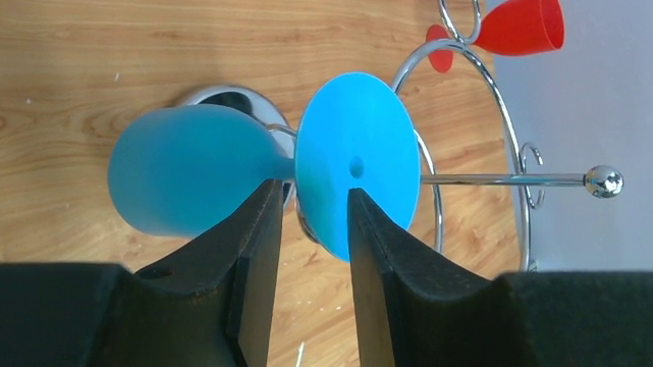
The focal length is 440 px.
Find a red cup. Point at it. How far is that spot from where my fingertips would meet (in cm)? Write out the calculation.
Where the fingertips would meet: at (312, 190), depth ≈ 14.9 cm
Red cup: at (524, 25), depth ≈ 55.5 cm
Ahead = object depth - fingertip depth = 55.5 - 14.9 = 40.6 cm
Right of the fingertips ≈ 26.7 cm
Down from the fingertips ≈ -15.7 cm
Straight-line distance = √(ahead² + right² + down²) = √(40.6² + 26.7² + (-15.7)²) = 51.1 cm
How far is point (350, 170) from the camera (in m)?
0.171
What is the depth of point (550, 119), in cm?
81.9
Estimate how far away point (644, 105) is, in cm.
71.2
